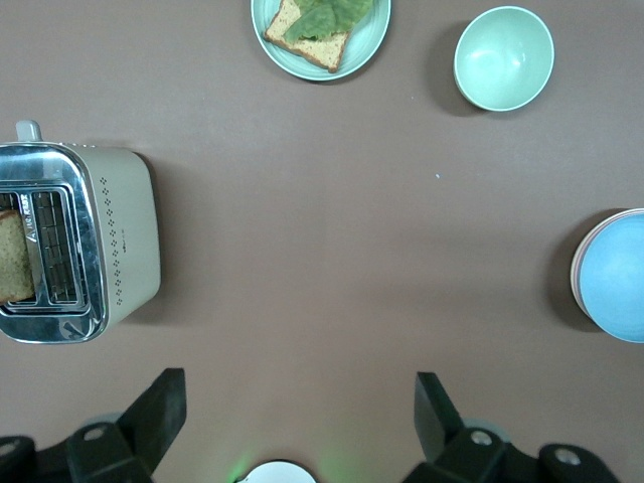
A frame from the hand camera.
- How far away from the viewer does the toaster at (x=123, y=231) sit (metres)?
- 0.519 metres.
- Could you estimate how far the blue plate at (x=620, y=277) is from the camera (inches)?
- Close to 24.1 inches.
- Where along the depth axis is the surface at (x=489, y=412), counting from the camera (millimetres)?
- I'd estimate 685 millimetres.
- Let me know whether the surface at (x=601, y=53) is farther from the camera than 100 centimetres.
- no
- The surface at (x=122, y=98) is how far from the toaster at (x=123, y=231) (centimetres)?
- I get 22.9 centimetres.
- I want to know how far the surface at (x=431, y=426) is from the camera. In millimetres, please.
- 126 millimetres or so.
